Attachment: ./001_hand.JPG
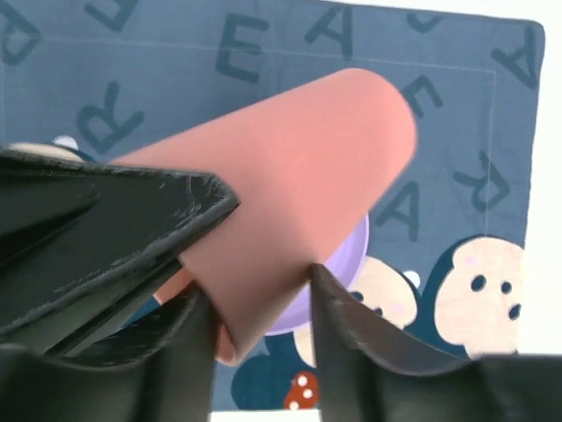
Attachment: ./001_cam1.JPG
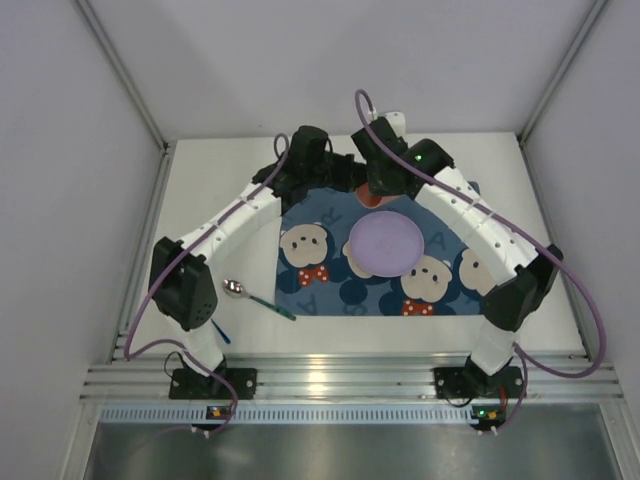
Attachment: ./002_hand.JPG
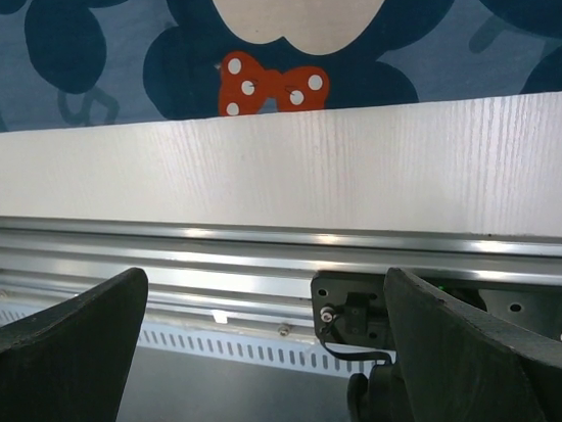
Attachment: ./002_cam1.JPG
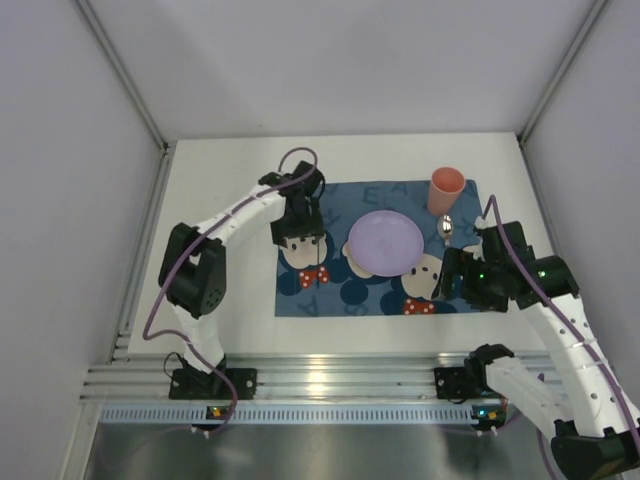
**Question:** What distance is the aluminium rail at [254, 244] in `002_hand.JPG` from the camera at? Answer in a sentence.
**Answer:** It's roughly 33.9 centimeters from the lens.

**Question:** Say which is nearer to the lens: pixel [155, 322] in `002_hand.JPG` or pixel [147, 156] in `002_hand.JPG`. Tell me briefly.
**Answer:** Closer: pixel [147, 156] in `002_hand.JPG`

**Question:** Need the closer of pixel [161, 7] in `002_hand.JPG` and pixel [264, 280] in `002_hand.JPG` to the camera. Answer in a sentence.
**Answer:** I'd say pixel [161, 7] in `002_hand.JPG`.

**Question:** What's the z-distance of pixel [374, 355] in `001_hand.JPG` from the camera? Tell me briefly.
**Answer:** Roughly 7.0 centimeters from the viewpoint.

